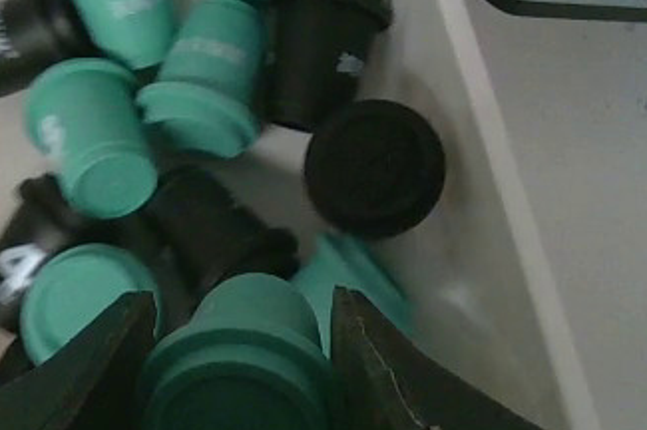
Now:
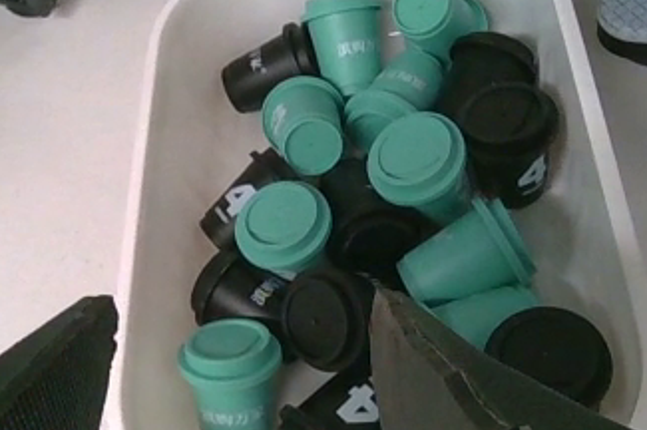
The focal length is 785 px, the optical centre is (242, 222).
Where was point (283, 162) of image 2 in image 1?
[71, 202]
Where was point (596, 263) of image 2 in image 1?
[507, 335]
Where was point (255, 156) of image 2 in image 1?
[27, 191]
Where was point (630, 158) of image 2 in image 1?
[509, 122]
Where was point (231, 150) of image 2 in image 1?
out of view
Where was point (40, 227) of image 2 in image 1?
out of view
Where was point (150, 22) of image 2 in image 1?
out of view
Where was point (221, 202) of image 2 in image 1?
out of view
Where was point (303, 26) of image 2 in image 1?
out of view
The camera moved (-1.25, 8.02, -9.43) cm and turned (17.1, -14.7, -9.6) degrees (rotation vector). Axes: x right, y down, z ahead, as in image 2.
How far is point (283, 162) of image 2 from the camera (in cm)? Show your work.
Match in image 1: (71, 202)
Lens distortion: small
With the camera's turn undone = (71, 202) rotated by (-17.1, 14.7, 9.6) degrees = (259, 428)
Shift in y = 428 - 162 = 266 px
Pixels from centre = 428 - 222 = 206 px
Depth = (focal length * move down - pixels from centre * move ahead) / shift = (785 * 8.02 - 206 * (-9.43)) / 266 = (6295.7 - (-1942.58)) / 266 = 8238.28 / 266 = 31.0 cm
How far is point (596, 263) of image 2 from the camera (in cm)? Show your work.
Match in image 1: (507, 335)
Lens distortion: small
With the camera's turn undone = (507, 335) rotated by (-17.1, 14.7, 9.6) degrees = (754, 706)
Shift in y = 706 - 263 = 443 px
Pixels from centre = 706 - 222 = 484 px
Depth = (focal length * move down - pixels from centre * move ahead) / shift = (785 * 8.02 - 484 * (-9.43)) / 443 = (6295.7 - (-4564.12)) / 443 = 10859.82 / 443 = 24.5 cm
